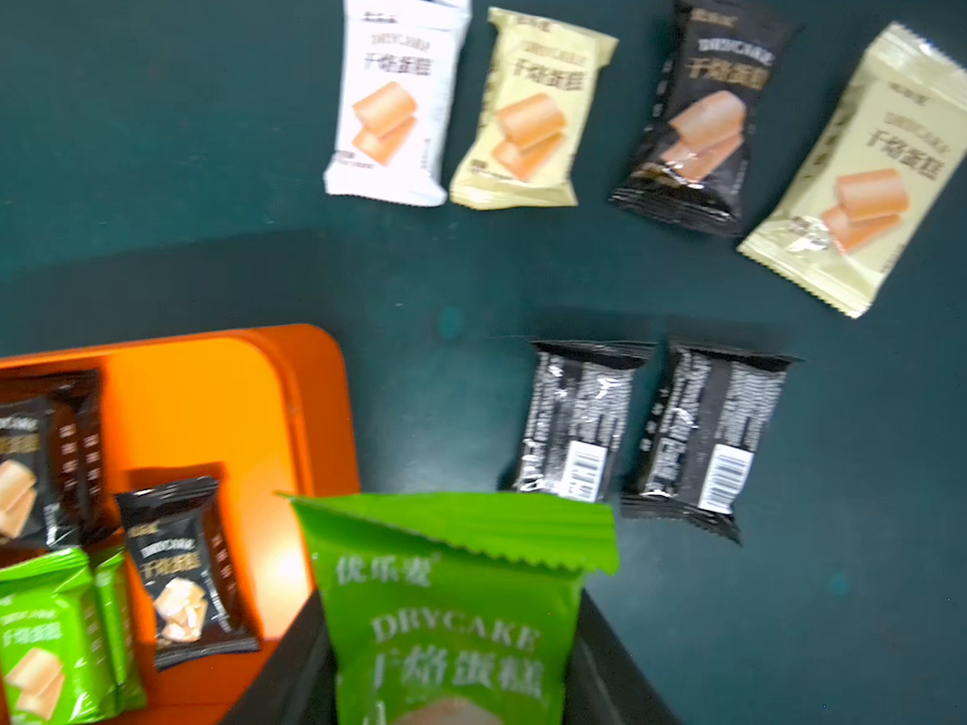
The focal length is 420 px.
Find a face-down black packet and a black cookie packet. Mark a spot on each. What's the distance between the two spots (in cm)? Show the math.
Face-down black packet: pixel (720, 386), depth ≈ 17.5 cm
Black cookie packet: pixel (576, 422), depth ≈ 18.3 cm
Offset across the image ≈ 6.0 cm
Depth offset = 18.3 − 17.5 = 0.8 cm
Total distance = √(offset across the image² + depth offset²) = √(6.0² + 0.8²) = 6.1 cm
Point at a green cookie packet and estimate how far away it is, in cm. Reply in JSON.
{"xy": [40, 597], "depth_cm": 19.6}
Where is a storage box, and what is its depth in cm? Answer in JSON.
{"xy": [230, 398], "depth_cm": 21.6}
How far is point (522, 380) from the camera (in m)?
0.200
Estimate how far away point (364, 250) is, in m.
0.206
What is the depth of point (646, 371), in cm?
19.3
